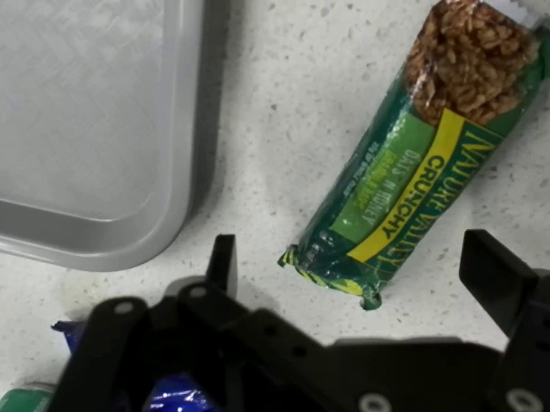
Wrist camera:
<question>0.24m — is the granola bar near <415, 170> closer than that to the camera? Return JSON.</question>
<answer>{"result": true}</answer>
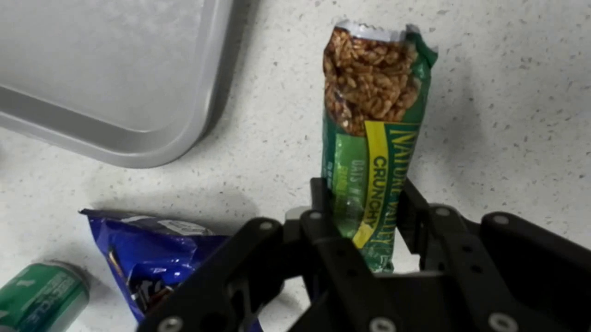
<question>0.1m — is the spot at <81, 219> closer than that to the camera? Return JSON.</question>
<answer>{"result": false}</answer>
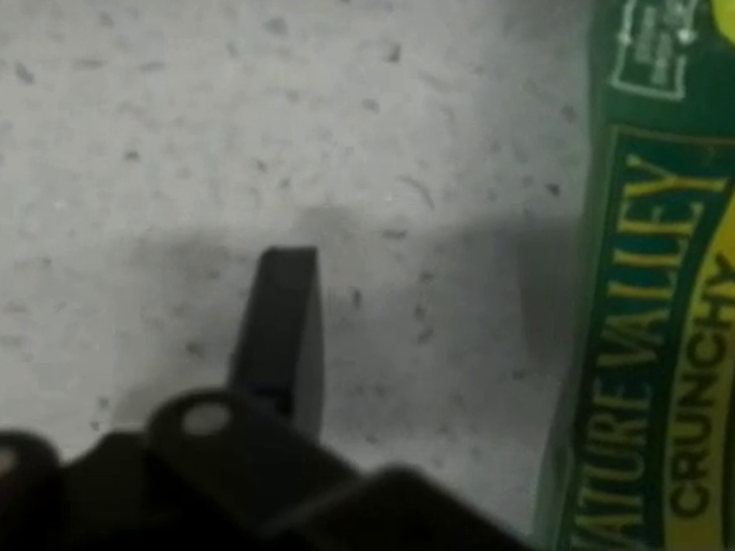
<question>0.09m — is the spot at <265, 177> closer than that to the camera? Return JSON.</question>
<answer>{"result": false}</answer>
